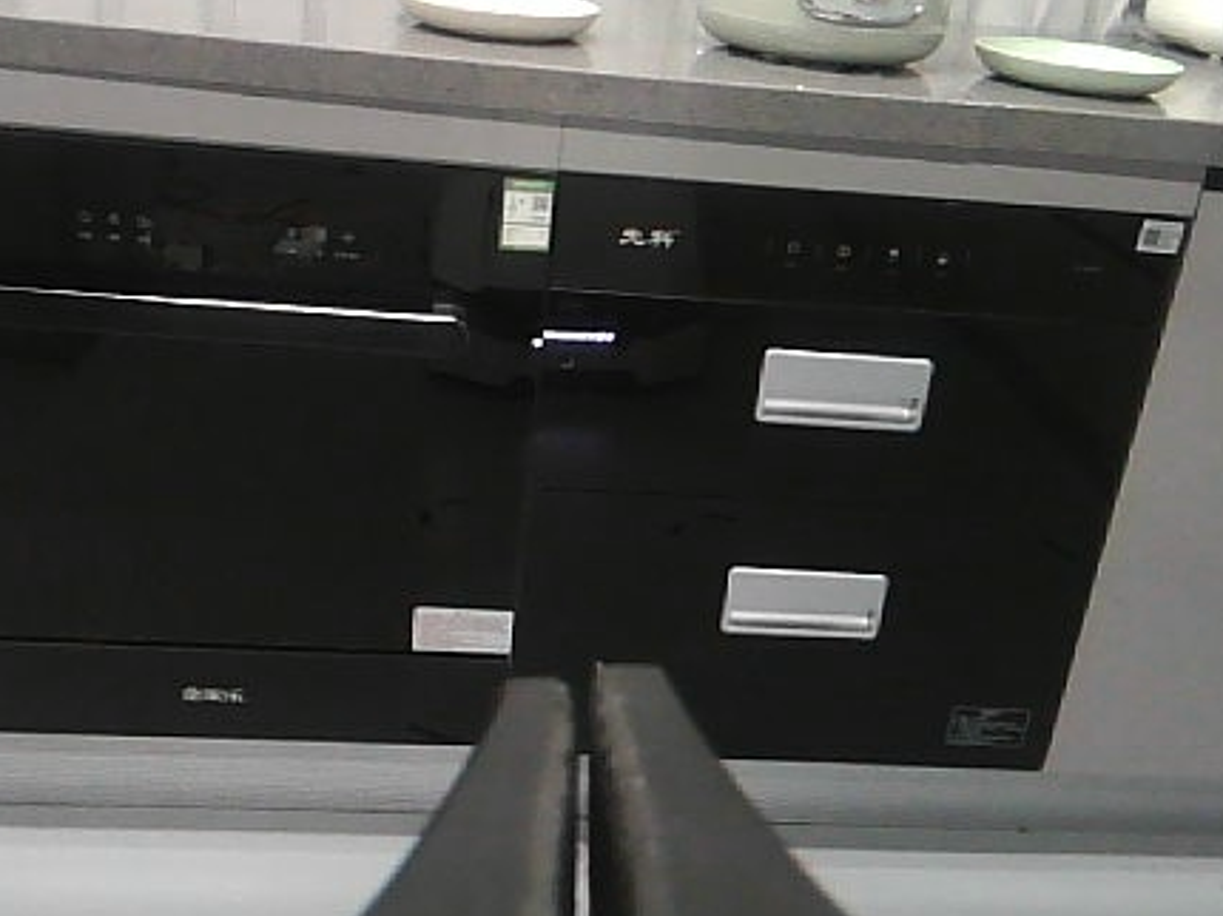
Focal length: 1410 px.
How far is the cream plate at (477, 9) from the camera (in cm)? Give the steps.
Real size: about 17.4 cm
Edges: (404, 6), (594, 15)
Size in pixels = sqrt((594 - 404)^2 + (15 - 6)^2) = 190 px
Distance from the camera = focal length * real size / size in pixels = 1410 * 17.4 / 190 = 129.1 cm
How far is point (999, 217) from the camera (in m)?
1.281
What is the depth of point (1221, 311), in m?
1.333
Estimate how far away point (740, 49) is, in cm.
136.1
